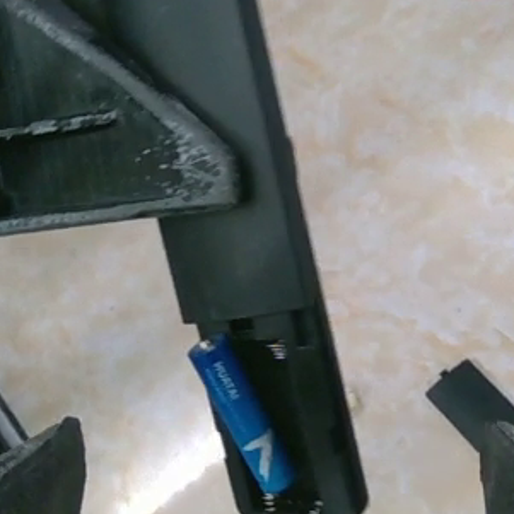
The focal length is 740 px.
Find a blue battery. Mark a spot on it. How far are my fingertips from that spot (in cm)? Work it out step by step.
Where the fingertips would meet: at (281, 436), depth ≈ 14.9 cm
Blue battery: at (212, 354), depth ≈ 17.7 cm
Forward = object depth - fingertip depth = 17.7 - 14.9 = 2.8 cm
Right of the fingertips ≈ -1.7 cm
Down from the fingertips ≈ -1.6 cm
Total distance = sqrt(forward^2 + right^2 + down^2) = sqrt(2.8^2 + (-1.7)^2 + (-1.6)^2) = 3.6 cm
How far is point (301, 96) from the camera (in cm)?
63.4
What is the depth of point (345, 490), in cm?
18.0
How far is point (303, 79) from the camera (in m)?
0.64
